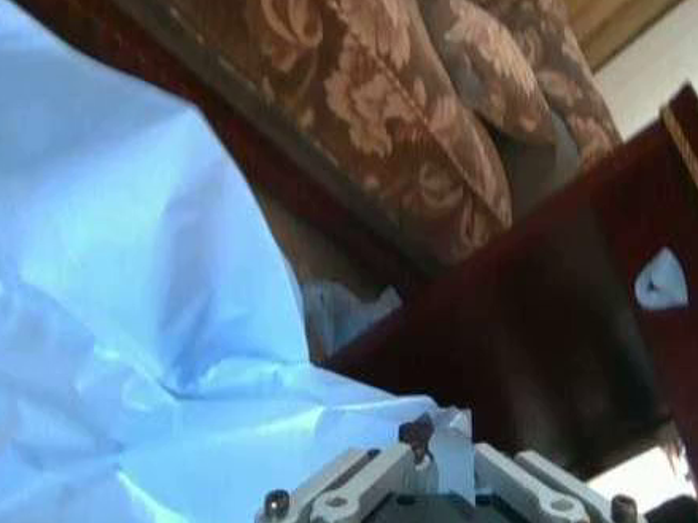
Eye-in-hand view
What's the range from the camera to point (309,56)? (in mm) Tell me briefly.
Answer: The range from the camera to point (309,56) is 860mm.
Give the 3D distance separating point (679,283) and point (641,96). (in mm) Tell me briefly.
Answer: The real-world distance between point (679,283) and point (641,96) is approximately 2310mm.
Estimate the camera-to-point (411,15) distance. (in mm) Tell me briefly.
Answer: The estimated depth of point (411,15) from the camera is 1127mm.
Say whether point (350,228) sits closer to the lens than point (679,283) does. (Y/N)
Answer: N
